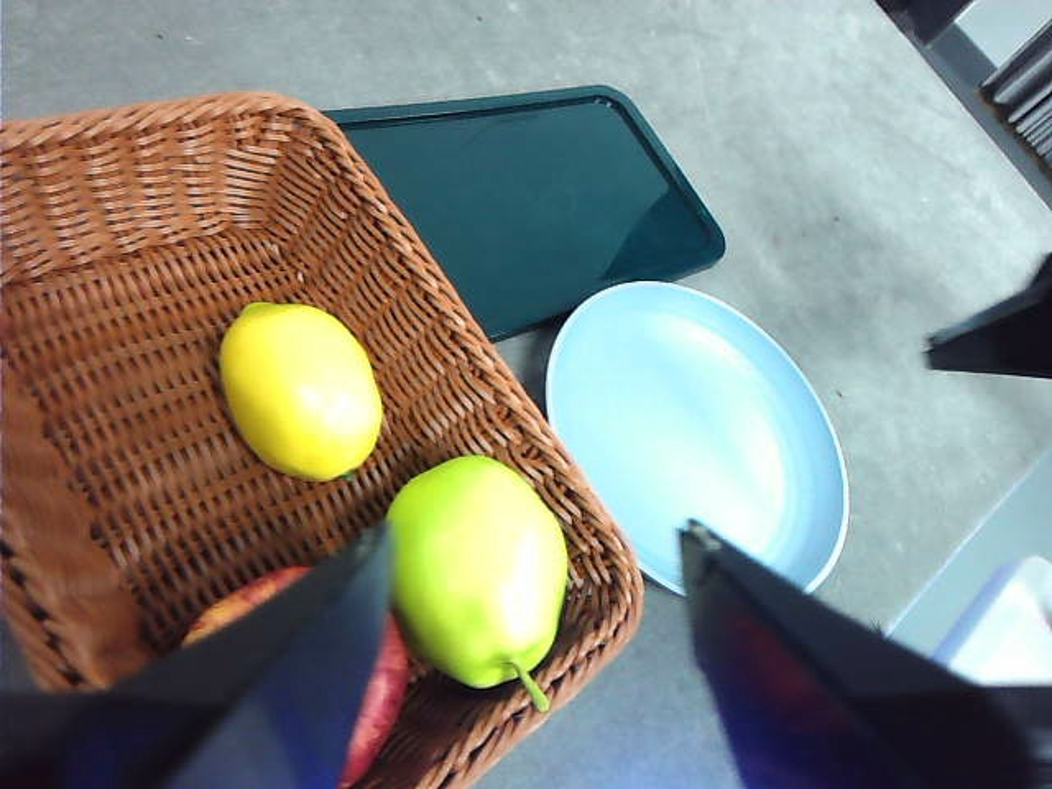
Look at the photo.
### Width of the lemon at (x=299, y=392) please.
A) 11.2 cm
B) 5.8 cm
B

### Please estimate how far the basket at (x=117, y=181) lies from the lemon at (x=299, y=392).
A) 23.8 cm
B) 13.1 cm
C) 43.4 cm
B

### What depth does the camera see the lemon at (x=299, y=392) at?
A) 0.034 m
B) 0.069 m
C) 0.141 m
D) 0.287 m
D

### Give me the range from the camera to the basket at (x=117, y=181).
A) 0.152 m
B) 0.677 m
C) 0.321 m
C

